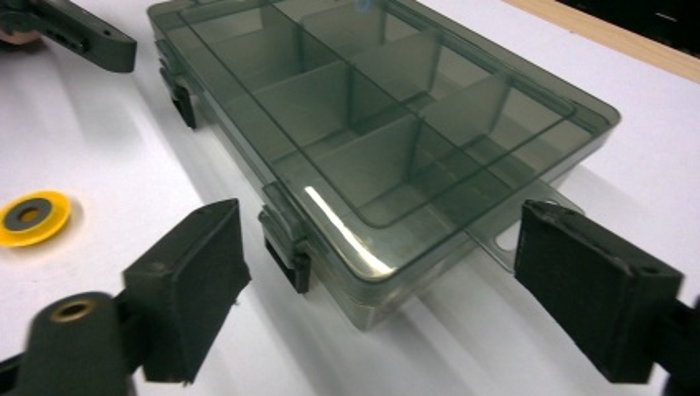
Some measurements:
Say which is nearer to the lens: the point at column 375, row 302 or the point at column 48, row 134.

the point at column 375, row 302

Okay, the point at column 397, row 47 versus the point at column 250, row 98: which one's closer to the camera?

the point at column 250, row 98

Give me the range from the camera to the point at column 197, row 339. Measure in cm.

7.1 cm

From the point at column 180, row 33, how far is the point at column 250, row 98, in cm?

6.8 cm

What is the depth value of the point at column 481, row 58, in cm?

18.2 cm

